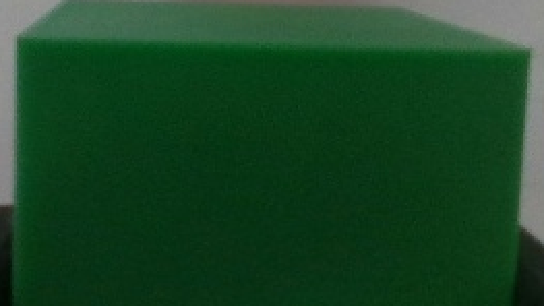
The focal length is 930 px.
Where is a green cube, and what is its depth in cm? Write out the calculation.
Location: (267, 201)
Edges: (18, 200), (519, 210)
Size in pixels = sqrt((519 - 18)^2 + (210 - 200)^2) = 501 px
True size ≈ 5.5 cm
Depth = focal length * true size / size in pixels = 930 * 5.5 / 501 = 10.2 cm
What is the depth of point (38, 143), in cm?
10.2
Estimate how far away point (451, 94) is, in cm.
10.1
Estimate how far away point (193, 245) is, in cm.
10.1
